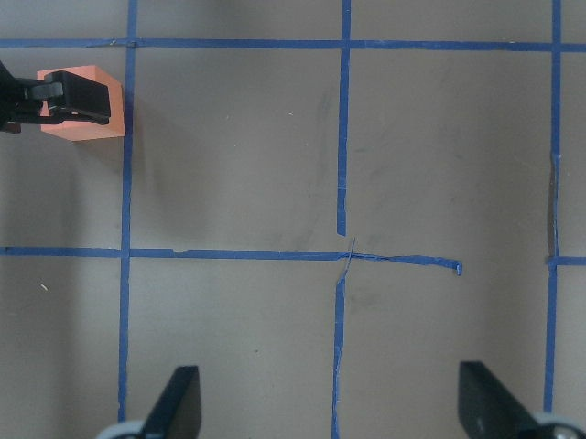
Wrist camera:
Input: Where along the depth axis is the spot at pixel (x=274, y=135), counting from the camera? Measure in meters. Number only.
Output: 0.476
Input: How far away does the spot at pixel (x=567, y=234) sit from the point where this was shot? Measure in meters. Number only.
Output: 0.472
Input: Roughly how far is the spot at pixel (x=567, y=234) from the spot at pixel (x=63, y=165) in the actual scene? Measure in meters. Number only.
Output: 0.571
